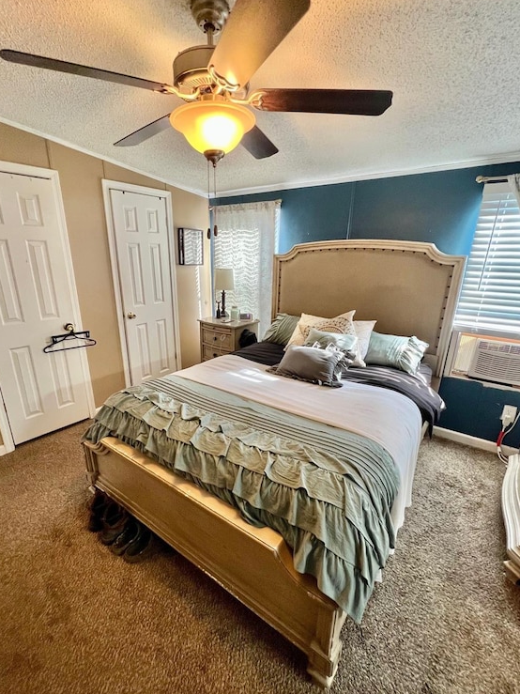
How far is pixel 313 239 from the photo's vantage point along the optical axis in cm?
330

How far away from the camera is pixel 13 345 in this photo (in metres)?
2.31

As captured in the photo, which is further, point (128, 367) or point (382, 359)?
point (128, 367)

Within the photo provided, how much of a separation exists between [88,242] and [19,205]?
0.56 meters

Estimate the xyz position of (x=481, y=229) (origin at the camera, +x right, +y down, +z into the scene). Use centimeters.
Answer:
(173, -91, 253)

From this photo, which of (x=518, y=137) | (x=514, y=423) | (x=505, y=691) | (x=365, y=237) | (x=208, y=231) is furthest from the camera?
(x=208, y=231)

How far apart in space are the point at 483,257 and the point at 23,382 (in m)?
3.90

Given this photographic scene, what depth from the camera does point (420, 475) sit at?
2326 mm

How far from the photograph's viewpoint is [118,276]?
9.77 feet

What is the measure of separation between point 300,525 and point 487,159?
9.52ft

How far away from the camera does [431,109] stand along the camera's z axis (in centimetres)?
182

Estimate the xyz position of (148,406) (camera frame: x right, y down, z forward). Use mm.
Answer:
(-620, 332, 1616)

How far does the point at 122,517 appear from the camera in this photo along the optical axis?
67.7 inches

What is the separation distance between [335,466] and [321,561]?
344mm

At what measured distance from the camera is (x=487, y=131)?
2.03 meters

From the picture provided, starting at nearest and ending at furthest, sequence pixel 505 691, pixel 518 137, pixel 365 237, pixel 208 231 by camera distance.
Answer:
pixel 505 691 < pixel 518 137 < pixel 365 237 < pixel 208 231

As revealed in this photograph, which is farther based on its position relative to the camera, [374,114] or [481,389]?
[481,389]

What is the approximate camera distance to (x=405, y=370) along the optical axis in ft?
7.76

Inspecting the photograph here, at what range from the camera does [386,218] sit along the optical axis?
2.91 metres

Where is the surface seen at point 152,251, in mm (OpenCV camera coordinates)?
(-1176, -1022, 3258)

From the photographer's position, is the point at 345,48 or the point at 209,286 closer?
the point at 345,48

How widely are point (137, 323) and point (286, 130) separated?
224 centimetres

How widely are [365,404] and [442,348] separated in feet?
4.33
